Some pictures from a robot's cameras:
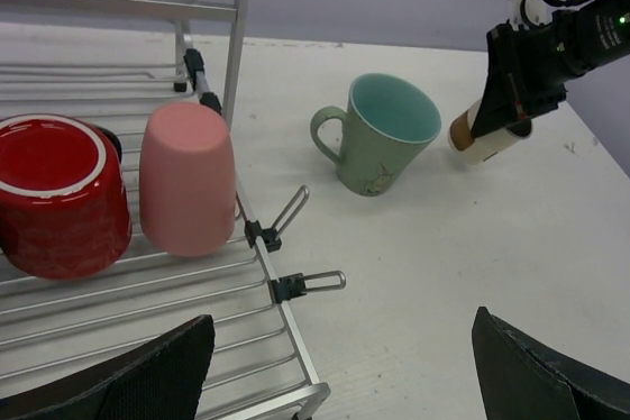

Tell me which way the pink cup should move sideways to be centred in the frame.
right

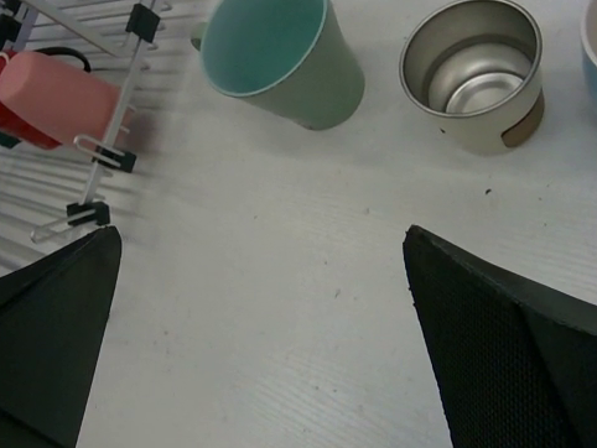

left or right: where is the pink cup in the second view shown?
left

